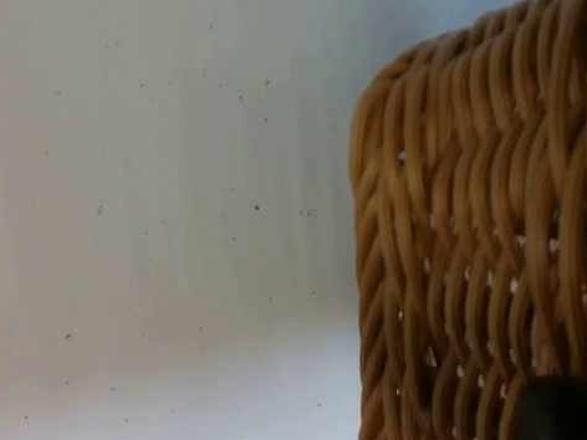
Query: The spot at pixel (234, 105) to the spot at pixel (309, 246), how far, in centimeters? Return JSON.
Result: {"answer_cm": 7}
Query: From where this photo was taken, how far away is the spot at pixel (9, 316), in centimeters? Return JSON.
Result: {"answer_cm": 24}
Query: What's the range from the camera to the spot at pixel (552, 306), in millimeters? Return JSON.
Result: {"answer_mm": 121}
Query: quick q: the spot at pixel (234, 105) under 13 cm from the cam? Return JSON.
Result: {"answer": false}
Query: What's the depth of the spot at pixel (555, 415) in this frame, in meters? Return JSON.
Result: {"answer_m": 0.10}
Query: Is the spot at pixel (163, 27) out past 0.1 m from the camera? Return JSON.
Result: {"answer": true}
